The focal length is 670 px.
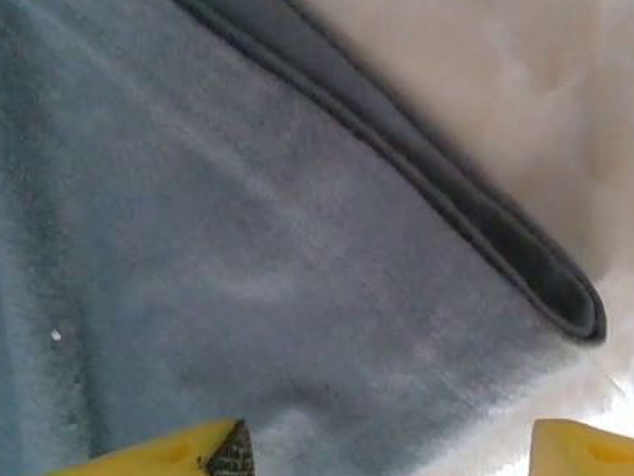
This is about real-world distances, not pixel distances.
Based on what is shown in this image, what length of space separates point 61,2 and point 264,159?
47mm

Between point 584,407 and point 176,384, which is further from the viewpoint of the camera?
point 176,384

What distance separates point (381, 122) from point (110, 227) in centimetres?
6.4

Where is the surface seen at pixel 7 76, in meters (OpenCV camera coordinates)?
(-0.060, -0.032, 0.135)

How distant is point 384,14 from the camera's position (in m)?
0.106

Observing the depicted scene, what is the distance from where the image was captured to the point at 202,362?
148mm

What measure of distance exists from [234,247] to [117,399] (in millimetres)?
54

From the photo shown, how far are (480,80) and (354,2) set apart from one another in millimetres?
24

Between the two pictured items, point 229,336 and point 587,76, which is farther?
point 229,336

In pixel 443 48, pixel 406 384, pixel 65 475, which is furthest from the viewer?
pixel 406 384

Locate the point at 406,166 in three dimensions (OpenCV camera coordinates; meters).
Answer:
(0.016, -0.012, 0.114)

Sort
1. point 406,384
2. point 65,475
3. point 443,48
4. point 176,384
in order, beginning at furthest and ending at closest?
point 176,384 > point 406,384 > point 443,48 > point 65,475

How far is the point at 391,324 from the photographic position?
12.6 cm

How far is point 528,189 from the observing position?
0.354 feet

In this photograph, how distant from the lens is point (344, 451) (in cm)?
14.3

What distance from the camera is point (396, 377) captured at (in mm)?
131

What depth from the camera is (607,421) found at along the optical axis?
120mm

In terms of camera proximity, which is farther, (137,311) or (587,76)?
(137,311)

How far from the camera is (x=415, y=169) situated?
0.114m

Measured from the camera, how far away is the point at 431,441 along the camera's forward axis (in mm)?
134

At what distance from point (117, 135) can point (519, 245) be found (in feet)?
0.261

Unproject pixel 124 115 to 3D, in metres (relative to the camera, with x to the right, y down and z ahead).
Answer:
(-0.037, -0.024, 0.131)
